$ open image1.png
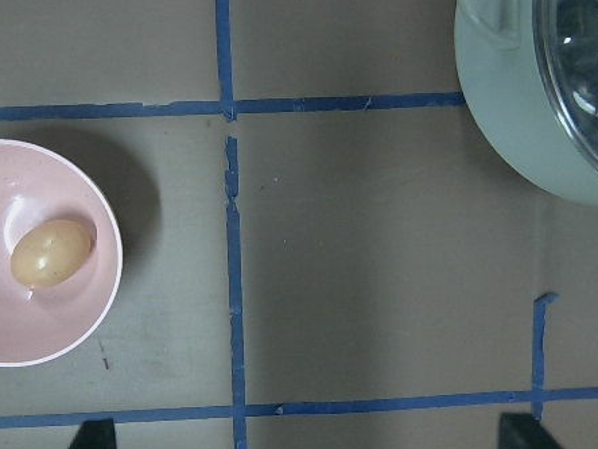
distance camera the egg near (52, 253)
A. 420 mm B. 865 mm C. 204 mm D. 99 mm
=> A
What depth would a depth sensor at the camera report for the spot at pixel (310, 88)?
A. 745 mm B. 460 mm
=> B
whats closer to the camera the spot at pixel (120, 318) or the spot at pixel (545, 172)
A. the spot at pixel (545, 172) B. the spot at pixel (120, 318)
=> A
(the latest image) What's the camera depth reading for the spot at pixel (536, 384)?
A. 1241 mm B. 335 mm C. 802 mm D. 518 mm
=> D
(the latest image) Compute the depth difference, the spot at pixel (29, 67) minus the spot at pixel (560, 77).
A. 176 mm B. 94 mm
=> B
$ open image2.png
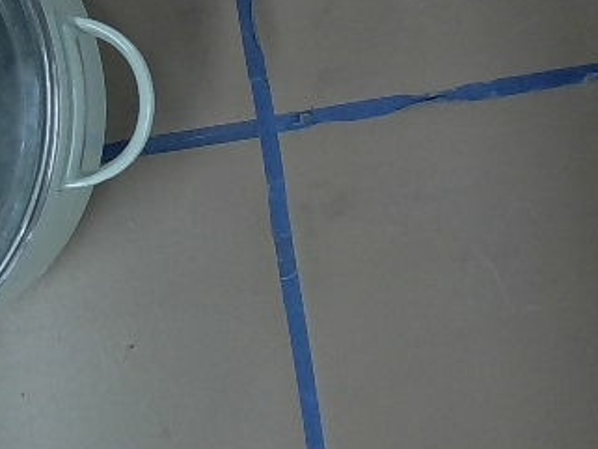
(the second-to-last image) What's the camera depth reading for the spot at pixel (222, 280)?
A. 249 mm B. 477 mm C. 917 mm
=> B
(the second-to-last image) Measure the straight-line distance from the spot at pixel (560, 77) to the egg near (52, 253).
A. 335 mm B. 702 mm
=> A
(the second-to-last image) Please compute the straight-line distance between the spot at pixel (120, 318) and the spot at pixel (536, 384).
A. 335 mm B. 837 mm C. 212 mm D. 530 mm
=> A
